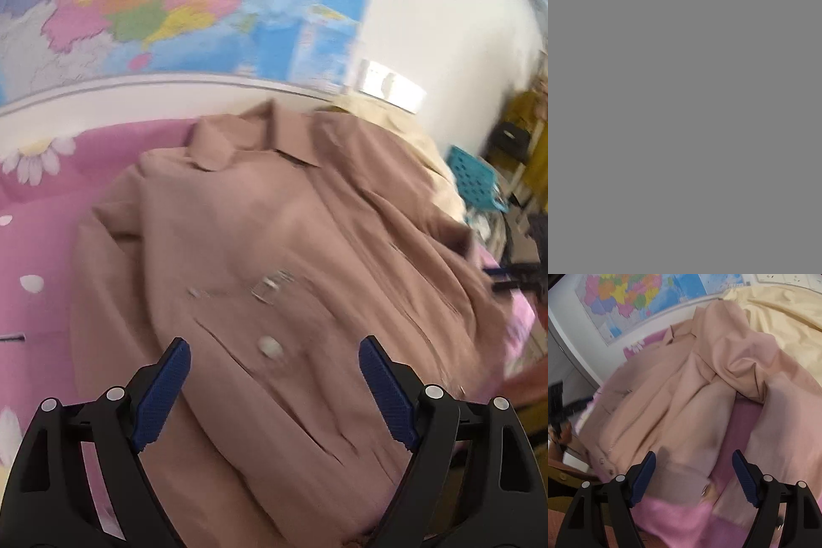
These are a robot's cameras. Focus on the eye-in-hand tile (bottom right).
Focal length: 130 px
[INFO] sensor-to-spot at pixel column 720, row 471 distance (mm): 156
[INFO] estimated depth of the spot at pixel column 769, row 327 (mm): 228
[INFO] which farther the spot at pixel column 638, row 317 or the spot at pixel column 754, row 412: spot at pixel column 638, row 317
[INFO] measured distance the spot at pixel column 769, row 327 to the spot at pixel column 624, row 343 (mm): 886
[INFO] camera range to the spot at pixel column 604, row 491 (mm): 61
[INFO] camera depth of the spot at pixel column 749, row 396 (mm): 200
